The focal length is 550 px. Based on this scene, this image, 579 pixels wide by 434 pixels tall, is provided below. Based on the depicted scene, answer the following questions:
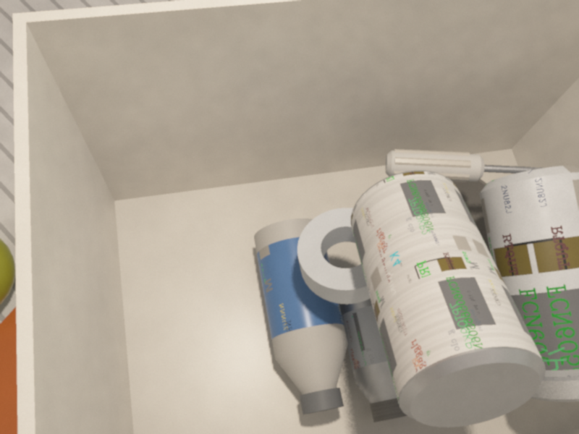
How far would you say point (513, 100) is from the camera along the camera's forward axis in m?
0.44

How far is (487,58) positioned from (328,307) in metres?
0.20

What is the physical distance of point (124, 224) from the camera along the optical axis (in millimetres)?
463

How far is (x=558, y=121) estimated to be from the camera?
455 mm

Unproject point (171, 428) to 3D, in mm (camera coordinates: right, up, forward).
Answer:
(-87, -156, 408)

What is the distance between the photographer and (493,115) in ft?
1.50

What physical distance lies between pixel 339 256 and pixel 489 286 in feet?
0.73

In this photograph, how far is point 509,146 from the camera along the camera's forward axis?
0.52 m

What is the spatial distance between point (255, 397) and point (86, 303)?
166mm

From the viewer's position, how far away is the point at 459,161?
379 millimetres

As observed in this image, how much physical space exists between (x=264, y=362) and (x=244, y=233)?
0.355 feet

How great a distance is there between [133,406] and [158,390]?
2.0cm

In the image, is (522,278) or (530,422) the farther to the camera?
(530,422)

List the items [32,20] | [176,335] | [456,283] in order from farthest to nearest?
[176,335] > [32,20] > [456,283]

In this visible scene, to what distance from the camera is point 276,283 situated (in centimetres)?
40.7

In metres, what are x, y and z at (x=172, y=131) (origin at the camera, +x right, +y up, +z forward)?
(-0.081, 0.060, 0.386)

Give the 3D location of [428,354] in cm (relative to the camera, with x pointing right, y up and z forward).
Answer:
(5.9, -5.8, 23.4)

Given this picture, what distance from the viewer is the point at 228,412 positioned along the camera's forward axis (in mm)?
415

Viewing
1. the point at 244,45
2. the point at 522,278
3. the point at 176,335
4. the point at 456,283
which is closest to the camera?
the point at 456,283

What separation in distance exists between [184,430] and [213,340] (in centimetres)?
6.8

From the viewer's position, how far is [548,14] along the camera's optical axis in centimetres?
34.2

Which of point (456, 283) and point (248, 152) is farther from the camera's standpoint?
point (248, 152)

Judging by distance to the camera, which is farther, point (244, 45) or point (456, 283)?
point (244, 45)
